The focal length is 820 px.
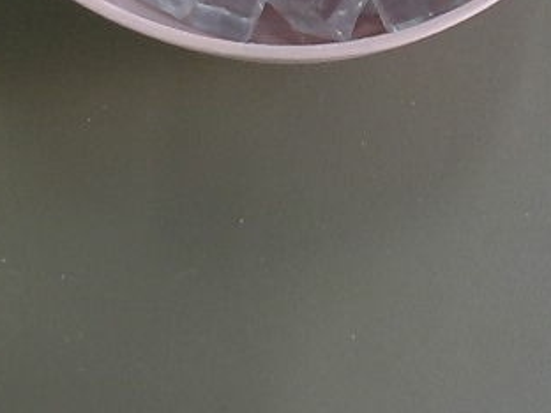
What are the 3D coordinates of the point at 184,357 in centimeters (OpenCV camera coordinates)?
(-3.2, 5.3, 29.6)

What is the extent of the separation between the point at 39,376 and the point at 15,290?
0.03 m

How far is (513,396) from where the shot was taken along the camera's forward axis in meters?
0.29

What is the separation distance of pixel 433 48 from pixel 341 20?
0.187ft

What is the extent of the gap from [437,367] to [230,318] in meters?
0.08

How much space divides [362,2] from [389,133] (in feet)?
0.20

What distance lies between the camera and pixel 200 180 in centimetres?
29.8

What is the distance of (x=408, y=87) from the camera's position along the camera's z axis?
29.7cm

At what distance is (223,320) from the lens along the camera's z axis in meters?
0.30

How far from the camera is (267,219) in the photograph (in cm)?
29.7

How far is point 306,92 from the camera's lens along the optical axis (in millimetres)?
298

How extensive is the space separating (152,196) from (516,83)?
0.14 metres

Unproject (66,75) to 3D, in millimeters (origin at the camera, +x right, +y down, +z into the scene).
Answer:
(-74, -47, 302)

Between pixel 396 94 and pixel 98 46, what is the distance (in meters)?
0.11

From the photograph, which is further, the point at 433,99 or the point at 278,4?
the point at 433,99

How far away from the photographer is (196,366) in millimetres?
296

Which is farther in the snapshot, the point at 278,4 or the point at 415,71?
the point at 415,71

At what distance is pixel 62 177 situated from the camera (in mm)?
300

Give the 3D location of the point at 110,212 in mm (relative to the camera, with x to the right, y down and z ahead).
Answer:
(-58, 2, 299)

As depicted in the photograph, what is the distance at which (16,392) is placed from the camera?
298mm
